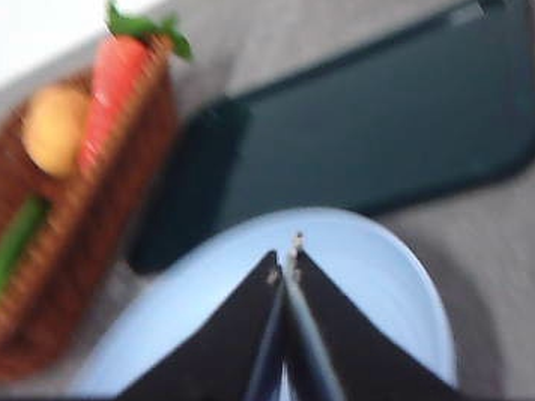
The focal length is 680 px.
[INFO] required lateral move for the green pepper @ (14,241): left
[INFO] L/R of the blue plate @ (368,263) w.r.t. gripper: right
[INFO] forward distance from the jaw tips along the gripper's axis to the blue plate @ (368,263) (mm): 159
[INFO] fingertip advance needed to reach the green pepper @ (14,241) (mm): 325
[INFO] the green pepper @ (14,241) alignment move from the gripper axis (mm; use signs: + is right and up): [-195, -174]
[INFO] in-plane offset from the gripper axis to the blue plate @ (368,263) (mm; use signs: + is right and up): [37, -91]
